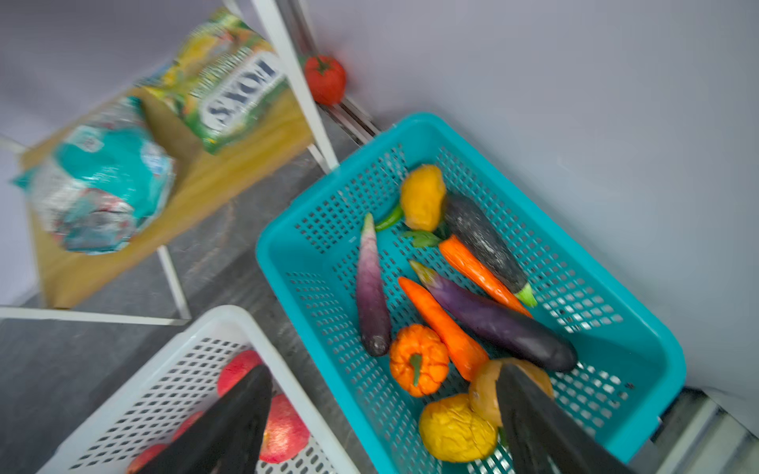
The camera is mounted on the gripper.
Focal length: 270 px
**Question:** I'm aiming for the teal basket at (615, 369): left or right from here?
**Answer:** Right

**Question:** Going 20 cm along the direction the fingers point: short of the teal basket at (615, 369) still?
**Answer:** No

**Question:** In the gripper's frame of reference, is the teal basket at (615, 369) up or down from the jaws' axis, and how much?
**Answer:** Down by 14.1 cm

